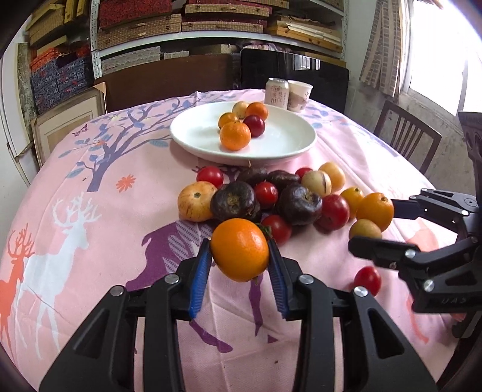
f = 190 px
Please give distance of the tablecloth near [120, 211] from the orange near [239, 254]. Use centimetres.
approx 17.1 cm
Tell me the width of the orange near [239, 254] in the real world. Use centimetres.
I'd say 3.4 cm.
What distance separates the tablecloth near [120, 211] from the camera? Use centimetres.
19.2 cm or so.
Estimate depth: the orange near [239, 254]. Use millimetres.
I'd say 100 mm.
